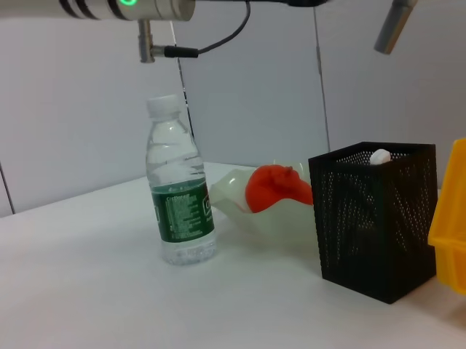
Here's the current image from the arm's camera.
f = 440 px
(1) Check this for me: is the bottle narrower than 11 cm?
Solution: Yes
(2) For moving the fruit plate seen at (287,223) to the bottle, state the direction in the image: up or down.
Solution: Up
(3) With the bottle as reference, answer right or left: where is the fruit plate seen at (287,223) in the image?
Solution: Right
